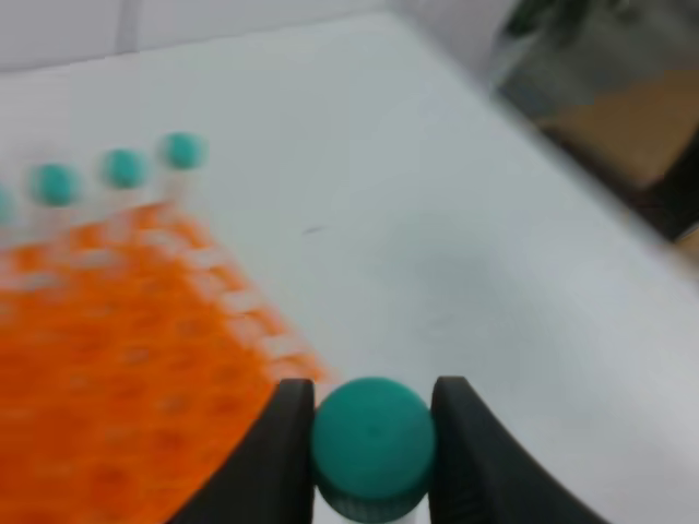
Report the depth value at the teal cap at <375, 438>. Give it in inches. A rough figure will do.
4 inches.
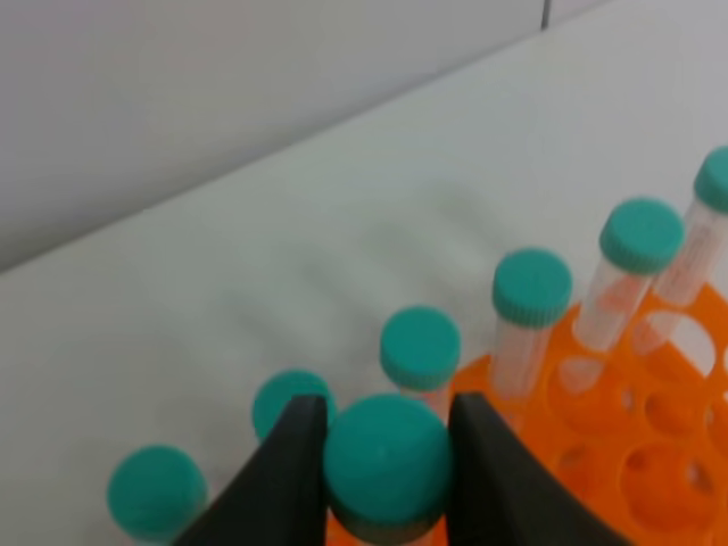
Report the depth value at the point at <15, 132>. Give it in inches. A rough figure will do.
12 inches.
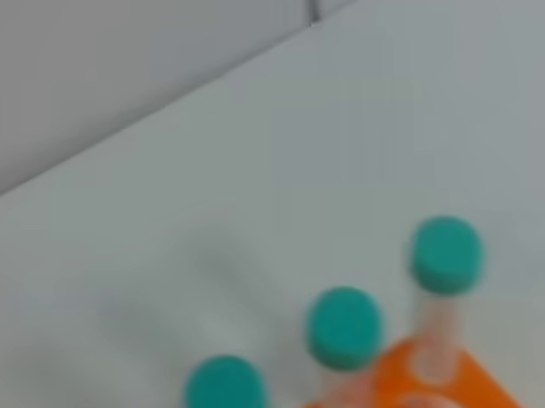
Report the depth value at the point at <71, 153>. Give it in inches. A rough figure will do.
18 inches.
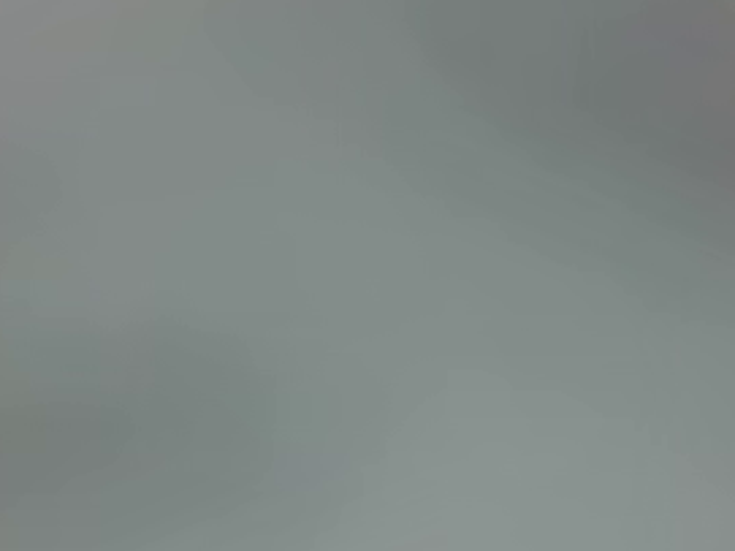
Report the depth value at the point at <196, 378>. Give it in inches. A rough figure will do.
16 inches.
